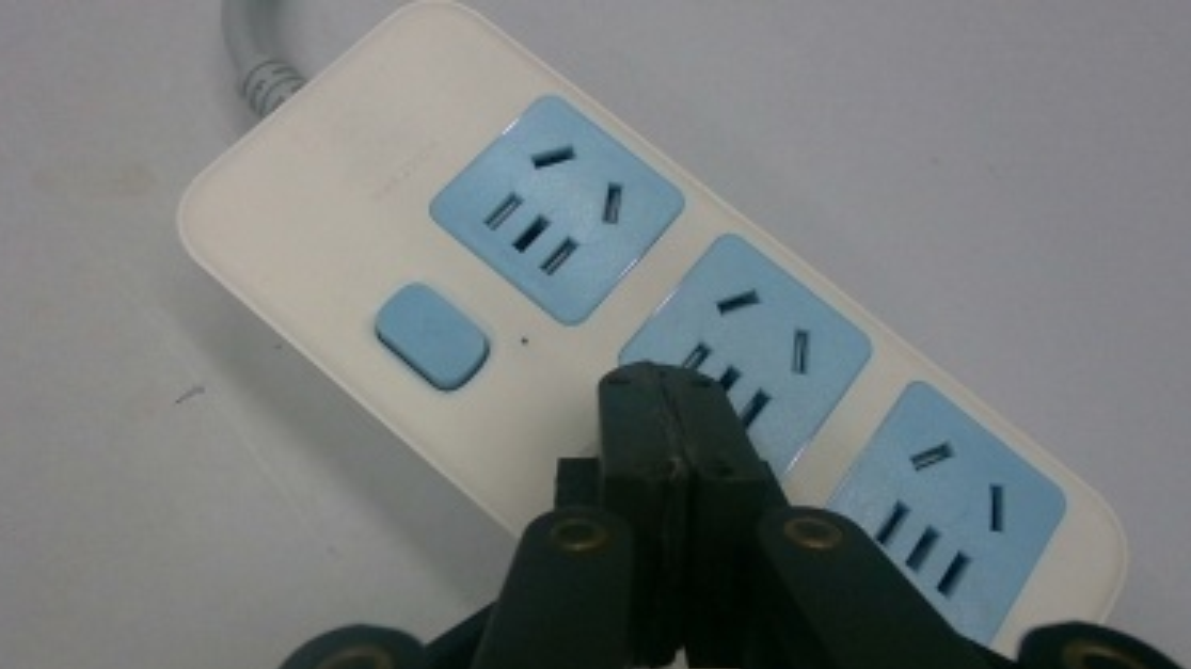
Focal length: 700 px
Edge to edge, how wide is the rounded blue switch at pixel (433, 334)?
0.5 in
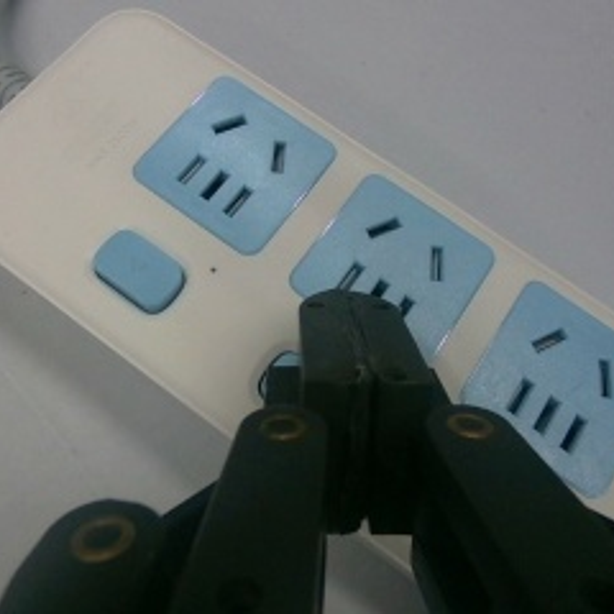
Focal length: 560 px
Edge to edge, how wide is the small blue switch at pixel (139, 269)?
0.5 in
